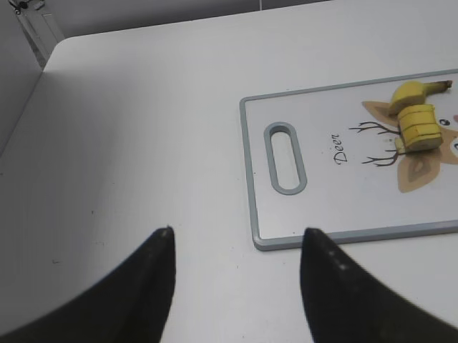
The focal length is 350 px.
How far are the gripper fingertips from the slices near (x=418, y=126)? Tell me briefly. Close to 13.2 in.
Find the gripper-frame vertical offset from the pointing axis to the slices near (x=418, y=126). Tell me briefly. Move the gripper 1.0 in down.
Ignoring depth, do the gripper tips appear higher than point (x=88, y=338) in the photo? Yes.
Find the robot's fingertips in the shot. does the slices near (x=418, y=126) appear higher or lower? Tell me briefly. The slices near (x=418, y=126) is higher in the shot.
